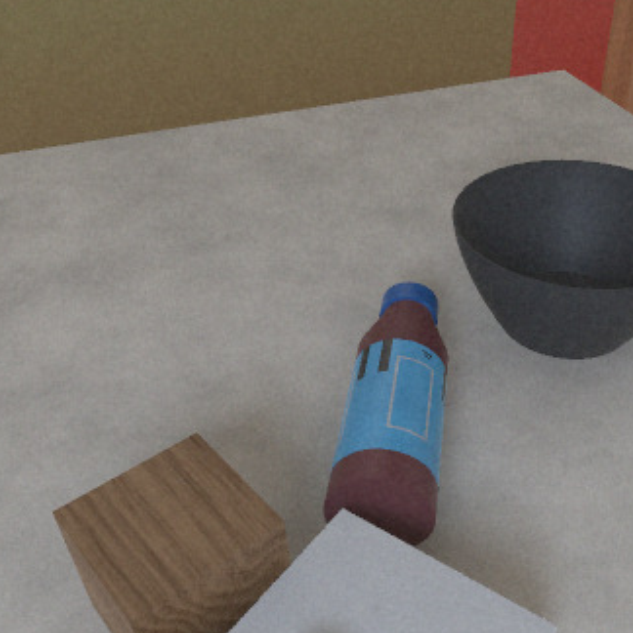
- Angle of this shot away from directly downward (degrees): 53
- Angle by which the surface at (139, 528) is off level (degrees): 0
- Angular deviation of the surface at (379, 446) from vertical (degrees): 87
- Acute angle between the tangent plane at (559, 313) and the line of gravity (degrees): 20
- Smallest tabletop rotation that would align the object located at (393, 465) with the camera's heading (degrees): 13
